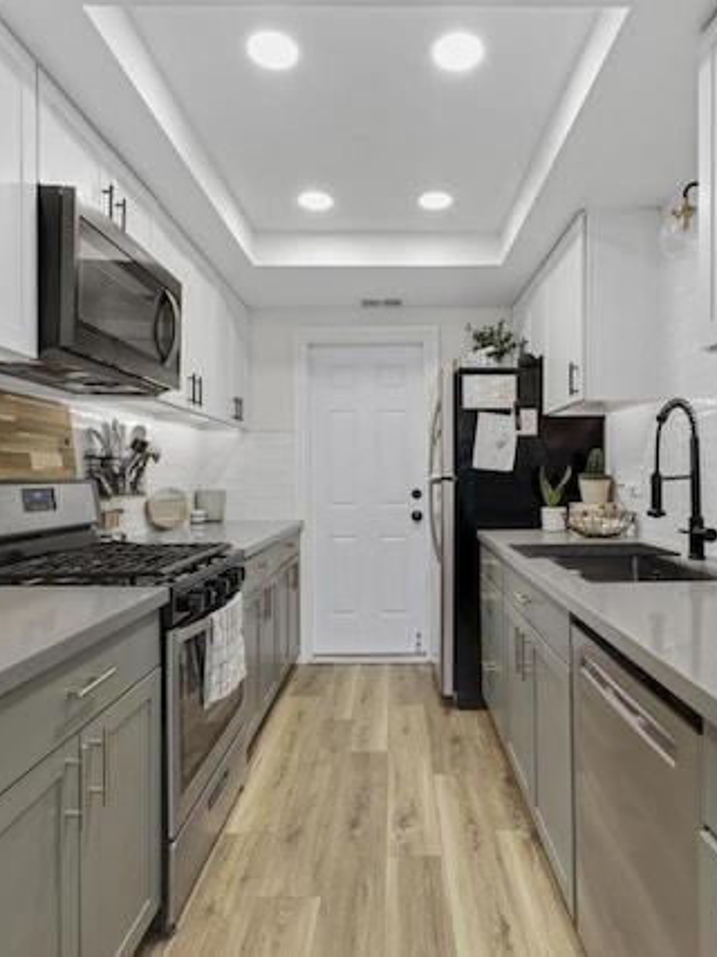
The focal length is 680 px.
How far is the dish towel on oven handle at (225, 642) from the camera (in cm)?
212.1
